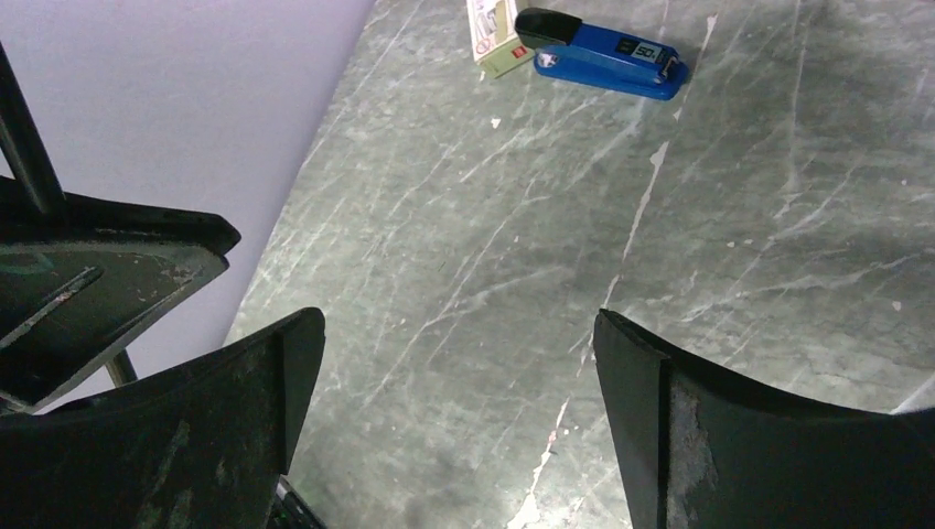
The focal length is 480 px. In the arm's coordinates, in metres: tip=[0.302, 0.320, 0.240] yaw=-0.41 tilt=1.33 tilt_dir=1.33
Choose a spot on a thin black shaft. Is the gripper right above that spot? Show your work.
Thin black shaft: at (43, 195)
Spot straight below the gripper: (661, 400)
Offset right in the image ≈ -0.098 m
Offset up in the image ≈ 0.036 m
Image right, in the arm's axes = (cos(yaw), sin(yaw)) = (cos(-0.41), sin(-0.41)) = (0.917, -0.399)
Image up, in the arm's axes = (-sin(yaw), cos(yaw)) = (0.399, 0.917)
Move = offset right × image right + offset up × image up = -0.098 × (0.917, -0.399) + 0.036 × (0.399, 0.917) = (-0.076, 0.072) m
Target = tip + move = (0.302, 0.320) + (-0.076, 0.072) = (0.226, 0.392) m
Distance to move = √((-0.076)² + 0.072²) = 0.105 m
Lined up (within 0.02 m)? 0.105 ≥ 0.02, so no
